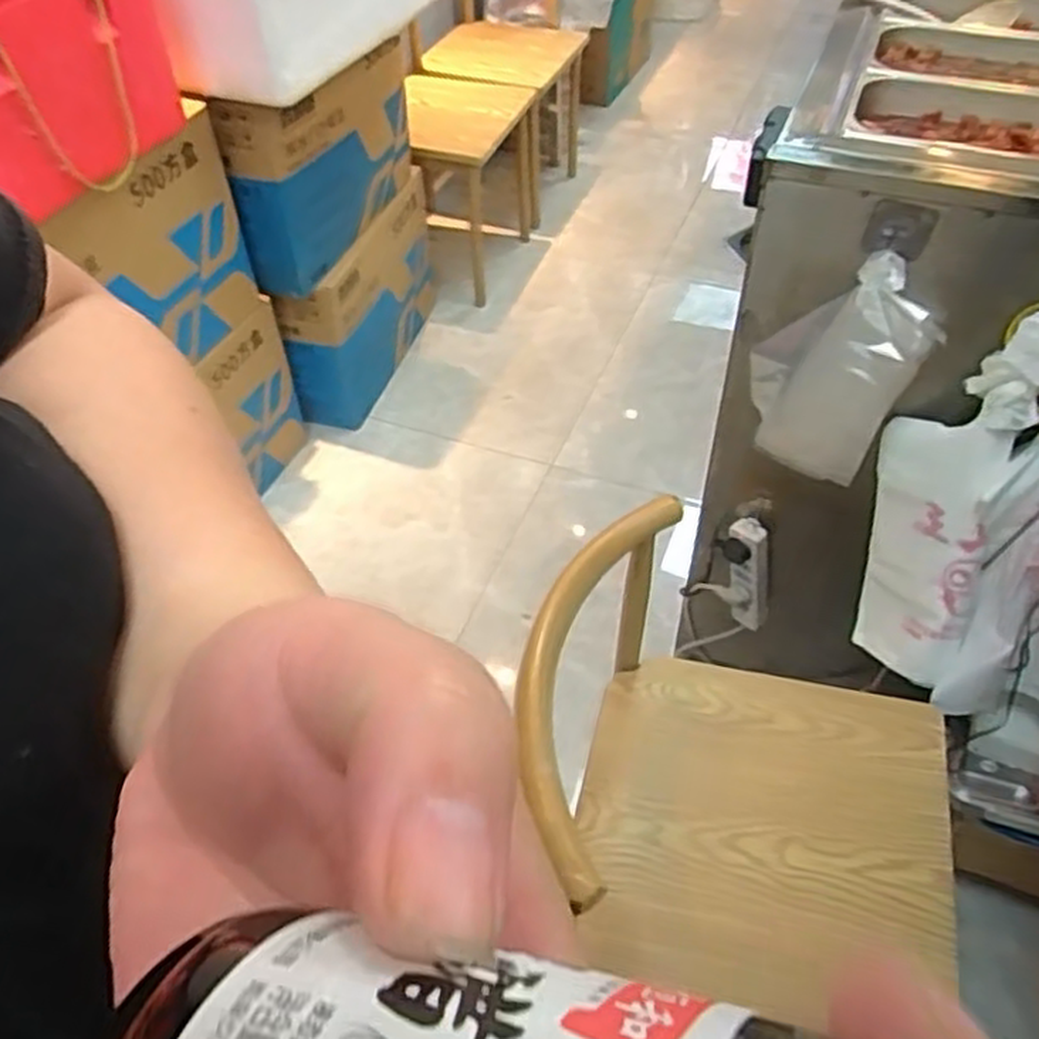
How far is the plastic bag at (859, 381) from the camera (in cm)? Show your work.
Edge pixels: (904, 258), (771, 459)
Physical size ≈ 27.0 cm
Size in pixels = √((904 − 771)² + (459 − 258)²) = 241 px
Focal length ≈ 870 px
Depth = focal length × physical size / size in pixels = 870 × 27.0 / 241 = 97.5 cm
